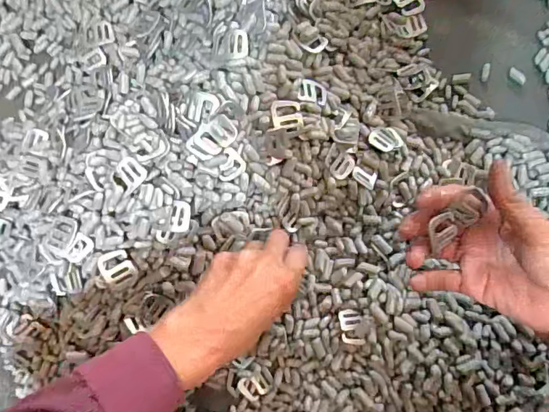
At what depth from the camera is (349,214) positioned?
0.460 m

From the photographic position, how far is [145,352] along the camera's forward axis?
12.23 inches

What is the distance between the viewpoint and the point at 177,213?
15.32 inches

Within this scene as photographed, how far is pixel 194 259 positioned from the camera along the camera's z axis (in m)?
0.414

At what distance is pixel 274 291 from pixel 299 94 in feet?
0.583

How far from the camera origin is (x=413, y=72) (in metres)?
0.478

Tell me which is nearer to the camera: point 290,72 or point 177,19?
point 290,72

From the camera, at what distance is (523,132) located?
1.536ft

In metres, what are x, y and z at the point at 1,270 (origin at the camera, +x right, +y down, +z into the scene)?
(-0.277, 0.066, 0.489)

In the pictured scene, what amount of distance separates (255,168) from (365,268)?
0.141m

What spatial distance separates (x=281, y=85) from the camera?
0.415m

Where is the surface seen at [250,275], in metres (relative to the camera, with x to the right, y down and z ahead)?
(-0.018, 0.052, 0.355)

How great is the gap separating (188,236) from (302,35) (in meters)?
0.211

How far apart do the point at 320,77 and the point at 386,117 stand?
0.082m

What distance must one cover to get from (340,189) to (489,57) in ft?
0.733

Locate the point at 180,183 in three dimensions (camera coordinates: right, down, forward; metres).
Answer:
(-0.077, -0.018, 0.387)

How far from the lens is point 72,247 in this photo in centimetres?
42.0

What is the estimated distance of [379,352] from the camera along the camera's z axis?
0.434m

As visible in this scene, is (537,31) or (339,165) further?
(537,31)

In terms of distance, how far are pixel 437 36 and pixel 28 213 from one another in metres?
0.452

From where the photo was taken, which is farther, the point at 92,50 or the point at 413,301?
the point at 92,50
